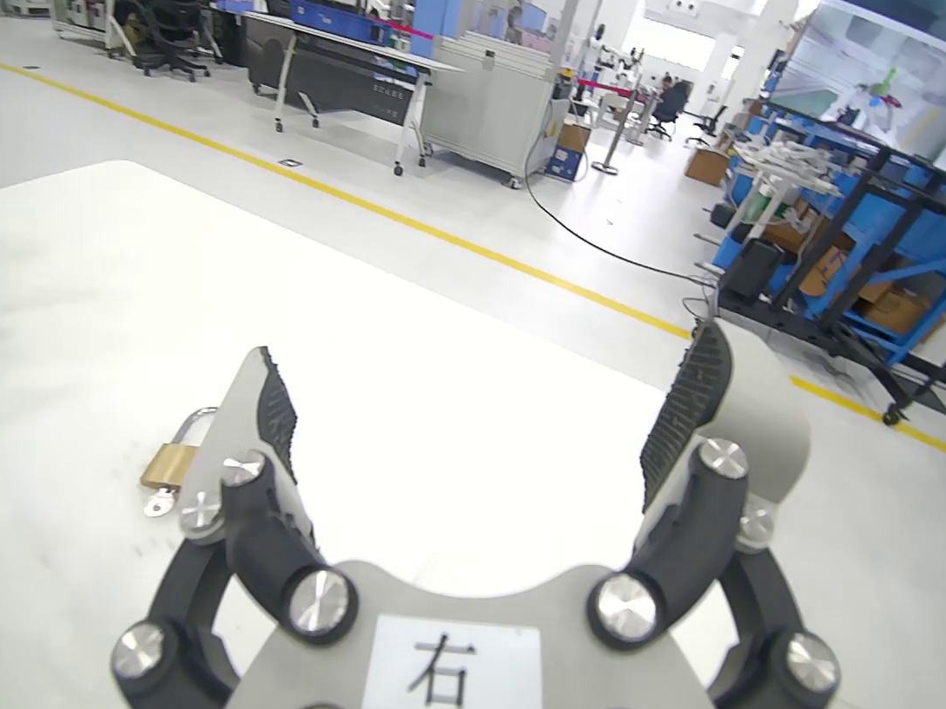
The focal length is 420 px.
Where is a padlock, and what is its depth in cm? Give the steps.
Pixel: (165, 471)
Edges: (146, 514), (192, 413)
Size in the image = sqrt((192 - 146)^2 + (514 - 413)^2) = 111 px
Real size: about 8.6 cm
Distance from the camera = focal length * real size / size in the image = 420 * 8.6 / 111 = 32.5 cm
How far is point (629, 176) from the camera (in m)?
4.62
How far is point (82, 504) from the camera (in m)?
0.27
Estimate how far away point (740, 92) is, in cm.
590.5
